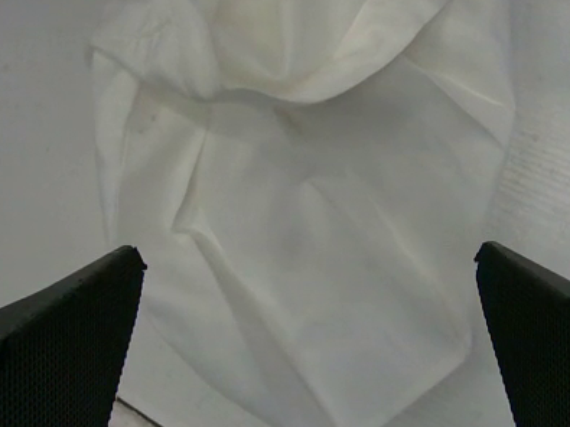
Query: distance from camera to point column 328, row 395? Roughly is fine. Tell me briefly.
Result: The camera sees point column 328, row 395 at a depth of 29 centimeters.
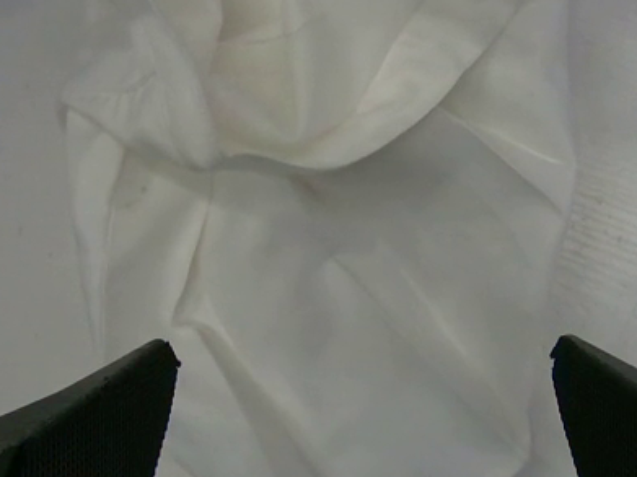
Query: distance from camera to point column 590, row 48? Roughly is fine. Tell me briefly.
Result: The camera sees point column 590, row 48 at a depth of 28 centimeters.
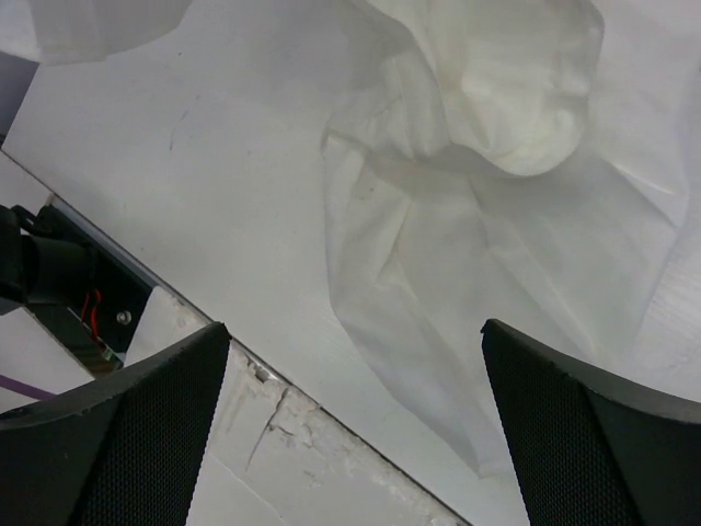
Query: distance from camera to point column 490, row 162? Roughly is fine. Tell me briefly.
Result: The camera sees point column 490, row 162 at a depth of 22 centimeters.
